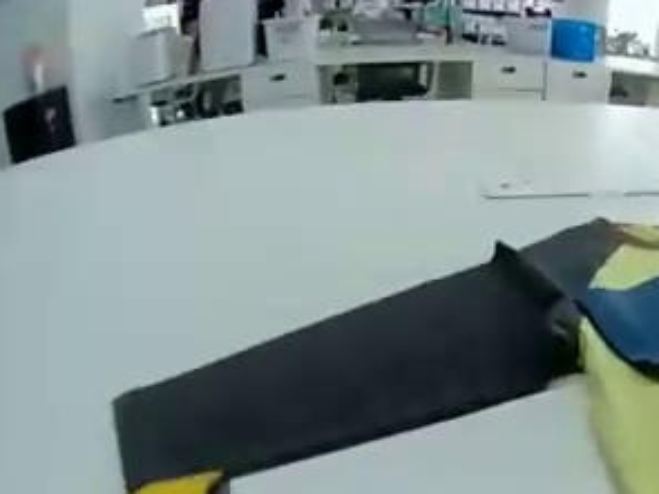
The distance from the camera to the thin pale strip at (579,191) is 499 mm.
The white table at (213,240) is at a depth of 481 mm.
From the camera's viewpoint, the farther of the point at (325,88) and the point at (217,448) is the point at (325,88).
The distance between the camera and the dark grey template at (356,376) comes out to 276 mm.
The depth of the point at (144,197) is 641 mm.
